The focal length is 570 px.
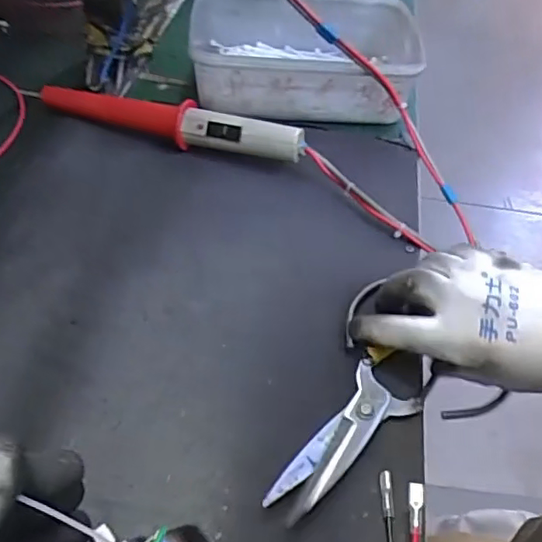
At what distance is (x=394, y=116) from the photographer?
1.844ft

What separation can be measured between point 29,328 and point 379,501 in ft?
0.818

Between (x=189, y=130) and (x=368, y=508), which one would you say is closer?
(x=368, y=508)

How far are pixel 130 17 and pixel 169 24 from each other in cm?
16.6

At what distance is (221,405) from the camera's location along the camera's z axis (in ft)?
1.182

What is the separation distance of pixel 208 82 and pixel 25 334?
0.954 feet

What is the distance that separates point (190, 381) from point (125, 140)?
27.0 centimetres

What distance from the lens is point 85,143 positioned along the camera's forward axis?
53.1 centimetres

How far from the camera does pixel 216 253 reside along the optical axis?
44.6 cm

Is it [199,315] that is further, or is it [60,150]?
[60,150]

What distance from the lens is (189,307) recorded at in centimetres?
40.7

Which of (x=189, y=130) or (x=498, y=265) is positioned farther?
(x=189, y=130)

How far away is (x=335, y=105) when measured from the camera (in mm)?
555

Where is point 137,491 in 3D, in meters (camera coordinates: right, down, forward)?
(-0.075, 0.123, 0.321)

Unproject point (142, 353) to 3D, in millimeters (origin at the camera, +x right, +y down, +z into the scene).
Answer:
(-85, 55, 383)

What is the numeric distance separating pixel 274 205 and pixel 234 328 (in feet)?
0.429

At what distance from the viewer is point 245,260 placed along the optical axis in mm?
447

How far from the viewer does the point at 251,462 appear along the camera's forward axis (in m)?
0.337

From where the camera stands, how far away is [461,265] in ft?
1.200

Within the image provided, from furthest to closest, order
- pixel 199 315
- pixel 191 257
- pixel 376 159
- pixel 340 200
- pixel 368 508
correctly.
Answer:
pixel 376 159 > pixel 340 200 > pixel 191 257 > pixel 199 315 > pixel 368 508

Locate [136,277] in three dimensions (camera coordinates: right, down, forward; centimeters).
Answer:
(-9.9, 0.5, 42.5)

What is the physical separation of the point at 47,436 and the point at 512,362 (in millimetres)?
276

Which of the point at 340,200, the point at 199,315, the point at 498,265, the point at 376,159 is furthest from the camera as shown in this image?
the point at 376,159
